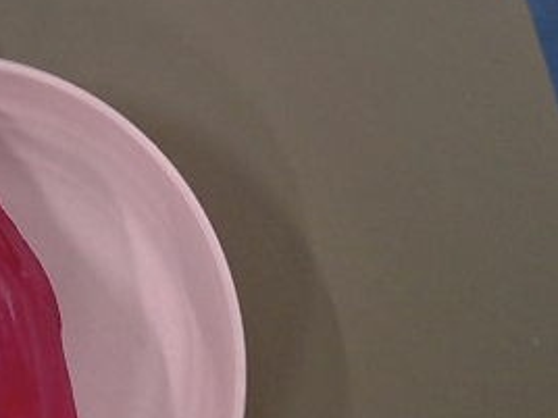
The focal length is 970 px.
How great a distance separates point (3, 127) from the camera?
1.026ft

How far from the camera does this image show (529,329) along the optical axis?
300 mm

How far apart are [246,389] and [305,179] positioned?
69mm

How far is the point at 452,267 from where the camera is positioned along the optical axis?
0.995 ft

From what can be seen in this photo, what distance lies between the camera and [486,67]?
30.6cm

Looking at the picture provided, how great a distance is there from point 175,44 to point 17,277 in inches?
3.68

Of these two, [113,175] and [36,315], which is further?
[113,175]

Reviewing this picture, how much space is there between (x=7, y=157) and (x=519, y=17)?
17.0cm

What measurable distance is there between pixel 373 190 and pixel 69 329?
10.8cm

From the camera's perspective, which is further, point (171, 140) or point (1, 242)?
point (171, 140)

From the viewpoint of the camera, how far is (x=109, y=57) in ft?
1.050

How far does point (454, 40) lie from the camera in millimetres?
308

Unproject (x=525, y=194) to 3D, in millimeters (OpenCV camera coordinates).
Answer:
(75, -4, 303)

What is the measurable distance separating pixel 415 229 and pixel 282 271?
0.043 metres

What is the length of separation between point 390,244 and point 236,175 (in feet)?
0.175

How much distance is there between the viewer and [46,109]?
30.2 centimetres

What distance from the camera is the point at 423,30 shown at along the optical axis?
309mm

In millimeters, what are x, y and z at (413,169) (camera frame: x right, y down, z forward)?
(42, -12, 306)

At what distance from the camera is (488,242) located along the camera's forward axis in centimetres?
30.3

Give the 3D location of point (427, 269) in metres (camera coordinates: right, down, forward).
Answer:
(0.046, 0.019, 0.304)
